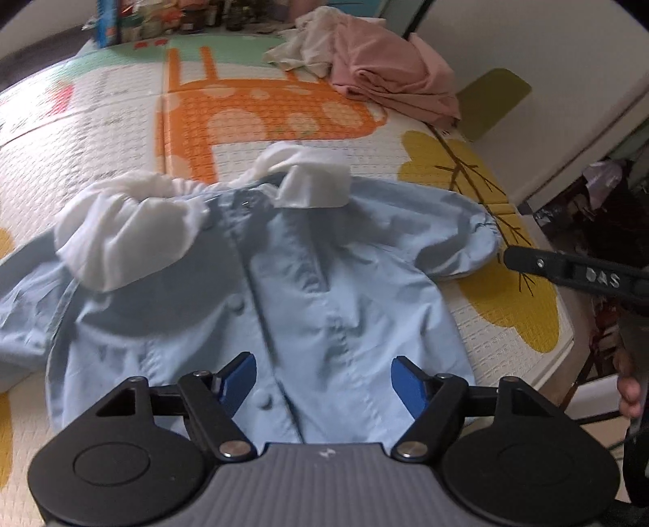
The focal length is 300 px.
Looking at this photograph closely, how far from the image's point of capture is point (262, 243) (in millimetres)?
270

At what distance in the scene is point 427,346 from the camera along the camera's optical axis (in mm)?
258

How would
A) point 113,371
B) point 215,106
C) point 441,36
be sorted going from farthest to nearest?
point 441,36, point 215,106, point 113,371

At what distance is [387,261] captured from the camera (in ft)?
0.99

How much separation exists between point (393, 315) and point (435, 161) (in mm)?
324

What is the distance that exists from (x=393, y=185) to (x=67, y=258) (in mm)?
353

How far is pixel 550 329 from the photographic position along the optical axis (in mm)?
400

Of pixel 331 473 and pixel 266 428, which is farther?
pixel 266 428

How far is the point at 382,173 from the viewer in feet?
1.31

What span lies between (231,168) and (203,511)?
33.5 cm

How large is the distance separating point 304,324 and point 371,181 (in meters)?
0.19

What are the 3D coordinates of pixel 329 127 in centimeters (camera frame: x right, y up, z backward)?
(0.6, 23.0, -40.6)

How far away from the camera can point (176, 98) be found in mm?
338

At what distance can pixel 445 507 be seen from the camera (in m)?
0.04

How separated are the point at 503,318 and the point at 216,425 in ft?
1.33

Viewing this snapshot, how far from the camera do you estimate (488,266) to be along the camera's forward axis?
396mm

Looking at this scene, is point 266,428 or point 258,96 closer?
point 266,428

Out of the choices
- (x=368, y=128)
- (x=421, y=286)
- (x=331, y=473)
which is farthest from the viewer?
(x=368, y=128)

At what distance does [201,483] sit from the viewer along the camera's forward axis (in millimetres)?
45

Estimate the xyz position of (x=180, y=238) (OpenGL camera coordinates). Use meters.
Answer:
(-0.113, 0.035, -0.214)

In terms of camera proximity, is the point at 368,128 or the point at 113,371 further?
the point at 368,128

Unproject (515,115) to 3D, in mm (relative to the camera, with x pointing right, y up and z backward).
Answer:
(992, 885, -1176)

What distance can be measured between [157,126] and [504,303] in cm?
52.6
